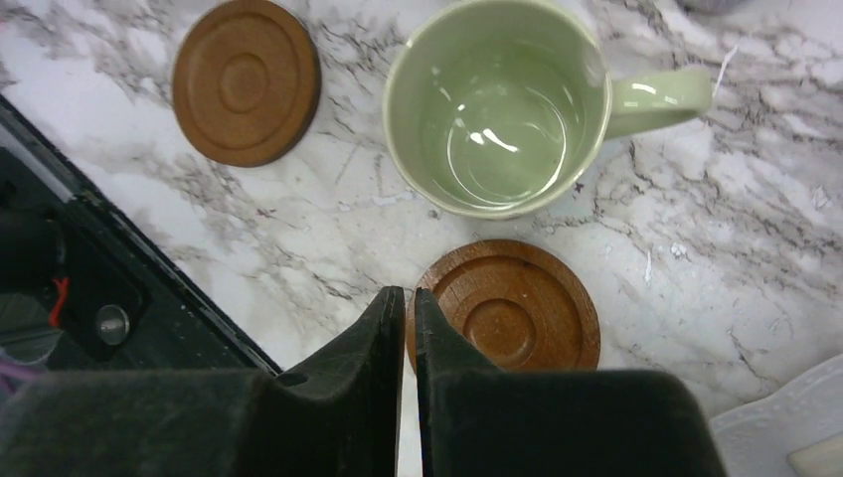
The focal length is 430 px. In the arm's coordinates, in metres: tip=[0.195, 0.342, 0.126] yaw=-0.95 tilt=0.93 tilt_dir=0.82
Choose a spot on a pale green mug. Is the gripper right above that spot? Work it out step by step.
Pale green mug: at (504, 99)
Where the gripper would land: (461, 278)
Offset right in the picture ≈ 0.027 m
Offset up in the picture ≈ 0.098 m
Picture right, in the arm's axes = (cos(yaw), sin(yaw)) = (cos(-0.95), sin(-0.95)) = (0.582, -0.813)
Picture up, in the arm's axes = (-sin(yaw), cos(yaw)) = (0.813, 0.582)
Move = offset right × picture right + offset up × picture up = 0.027 × (0.582, -0.813) + 0.098 × (0.813, 0.582) = (0.095, 0.035) m
New position = tip + move = (0.195, 0.342) + (0.095, 0.035) = (0.290, 0.377) m
Distance to move = √(0.095² + 0.035²) = 0.101 m
Lined up (within 0.02 m)? 0.101 ≥ 0.02, so no
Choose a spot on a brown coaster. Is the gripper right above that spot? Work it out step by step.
Brown coaster: at (247, 62)
Where the gripper would land: (461, 278)
Offset right in the picture ≈ -0.141 m
Offset up in the picture ≈ 0.144 m
Picture right, in the arm's axes = (cos(yaw), sin(yaw)) = (cos(-0.95), sin(-0.95)) = (0.582, -0.813)
Picture up, in the arm's axes = (-sin(yaw), cos(yaw)) = (0.813, 0.582)
Move = offset right × picture right + offset up × picture up = -0.141 × (0.582, -0.813) + 0.144 × (0.813, 0.582) = (0.035, 0.198) m
New position = tip + move = (0.195, 0.342) + (0.035, 0.198) = (0.230, 0.540) m
Distance to move = √(0.035² + 0.198²) = 0.201 m
Lined up (within 0.02 m)? 0.201 ≥ 0.02, so no
